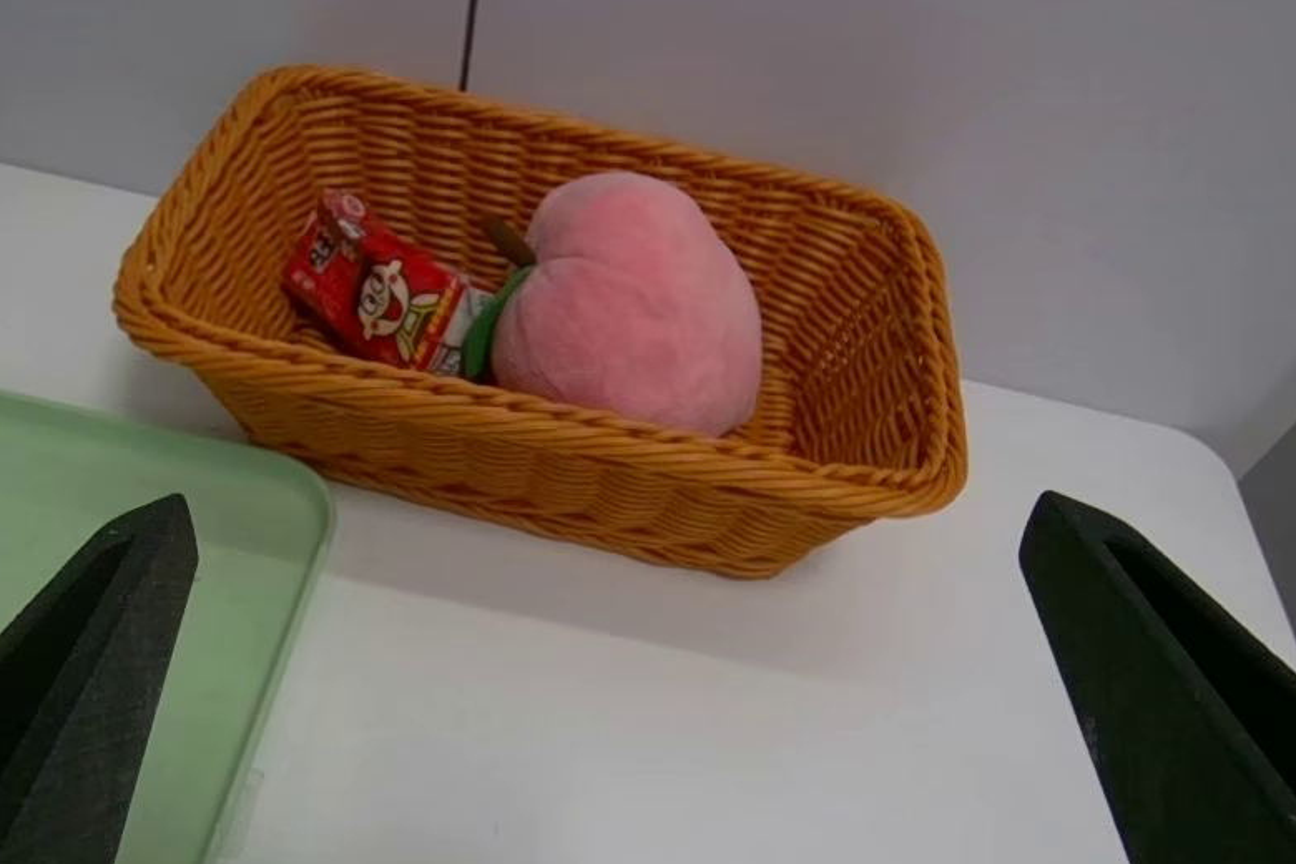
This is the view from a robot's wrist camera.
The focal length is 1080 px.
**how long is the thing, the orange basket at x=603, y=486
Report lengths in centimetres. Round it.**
It's 29 centimetres long.

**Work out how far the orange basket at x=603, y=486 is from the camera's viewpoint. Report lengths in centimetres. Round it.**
The orange basket at x=603, y=486 sits about 38 centimetres away.

